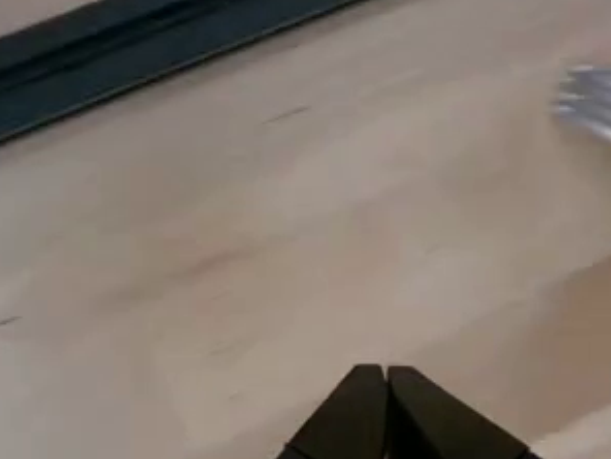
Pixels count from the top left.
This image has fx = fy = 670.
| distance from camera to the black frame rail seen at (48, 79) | 6.6 inches |
